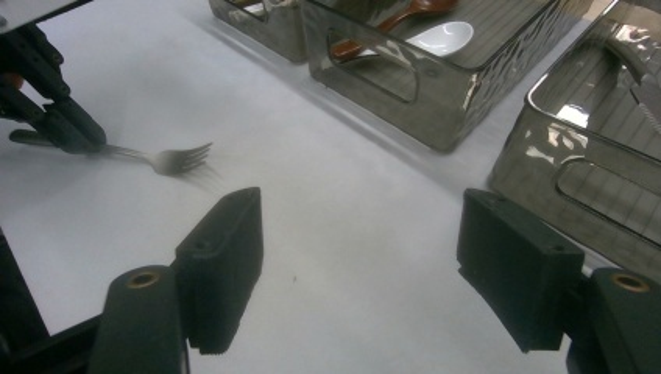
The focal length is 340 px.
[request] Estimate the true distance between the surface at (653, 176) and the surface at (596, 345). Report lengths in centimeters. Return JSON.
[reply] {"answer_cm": 13.7}
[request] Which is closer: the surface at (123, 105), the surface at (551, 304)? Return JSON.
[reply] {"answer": "surface at (551, 304)"}
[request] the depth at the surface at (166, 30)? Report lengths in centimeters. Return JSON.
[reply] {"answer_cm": 37.7}
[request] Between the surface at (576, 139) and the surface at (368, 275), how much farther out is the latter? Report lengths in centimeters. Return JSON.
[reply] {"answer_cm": 4.2}
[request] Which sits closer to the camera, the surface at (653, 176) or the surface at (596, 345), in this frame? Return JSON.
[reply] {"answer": "surface at (596, 345)"}
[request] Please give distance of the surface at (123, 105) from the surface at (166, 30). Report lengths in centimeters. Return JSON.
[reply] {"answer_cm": 12.0}
